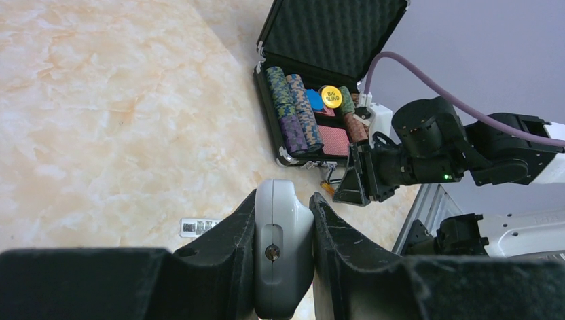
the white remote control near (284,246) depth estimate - 96 mm.
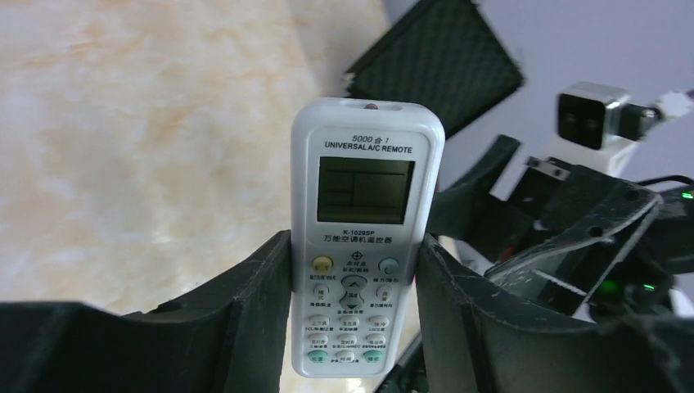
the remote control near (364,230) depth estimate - 126 mm.
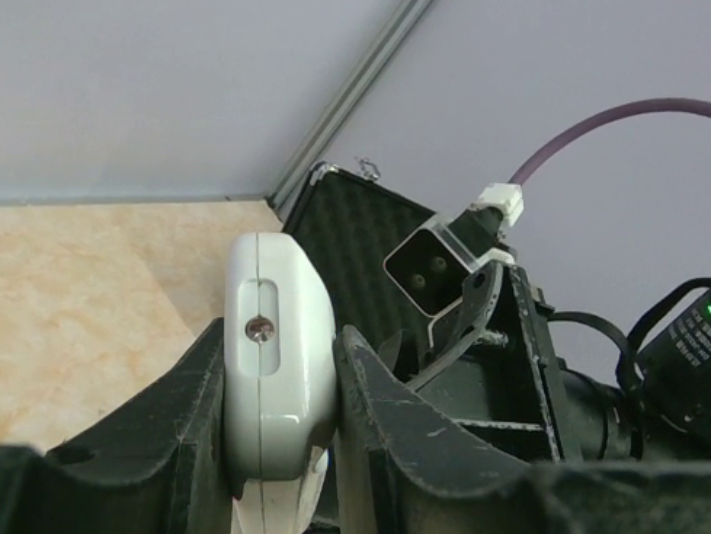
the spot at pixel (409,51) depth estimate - 911 mm.
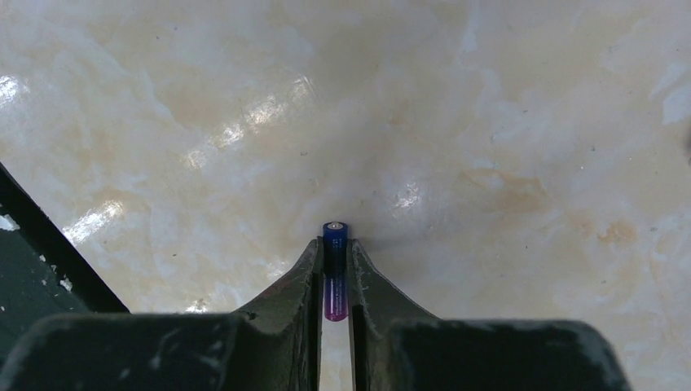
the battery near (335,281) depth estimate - 148 mm.
